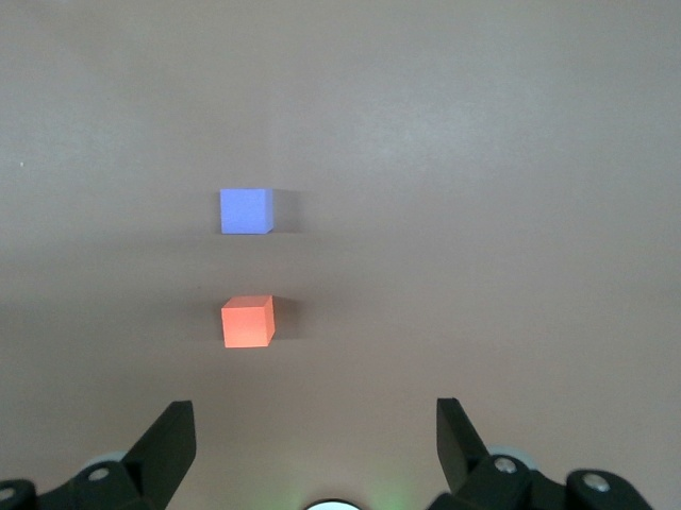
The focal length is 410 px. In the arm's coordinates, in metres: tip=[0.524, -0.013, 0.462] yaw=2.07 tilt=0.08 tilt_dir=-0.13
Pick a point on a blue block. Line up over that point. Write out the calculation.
Blue block: pixel (247, 209)
Where the gripper would land: (347, 240)
Error right in the image ≈ -0.134 m
Error up in the image ≈ 0.051 m
Image right, in the arm's axes = (cos(yaw), sin(yaw)) = (cos(2.07), sin(2.07)) = (-0.479, 0.878)
Image up, in the arm's axes = (-sin(yaw), cos(yaw)) = (-0.878, -0.479)
Move = error right · image right + error up · image up = -0.134 · (-0.479, 0.878) + 0.051 · (-0.878, -0.479) = (0.019, -0.142) m
New position = tip + move = (0.524, -0.013) + (0.019, -0.142) = (0.543, -0.155) m
Length of the move = √(0.019² + (-0.142)²) = 0.143 m
Lined up before moving (within 0.02 m)? 0.143 ≥ 0.02, so no
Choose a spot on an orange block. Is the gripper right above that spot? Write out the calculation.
Orange block: pixel (247, 313)
Where the gripper would land: (347, 240)
Error right in the image ≈ -0.144 m
Error up in the image ≈ -0.097 m
Image right, in the arm's axes = (cos(yaw), sin(yaw)) = (cos(2.07), sin(2.07)) = (-0.479, 0.878)
Image up, in the arm's axes = (-sin(yaw), cos(yaw)) = (-0.878, -0.479)
Move = error right · image right + error up · image up = -0.144 · (-0.479, 0.878) + (-0.097) · (-0.878, -0.479) = (0.154, -0.080) m
New position = tip + move = (0.524, -0.013) + (0.154, -0.080) = (0.678, -0.093) m
Length of the move = √(0.154² + (-0.080)²) = 0.174 m
Lined up (within 0.02 m)? 0.174 ≥ 0.02, so no
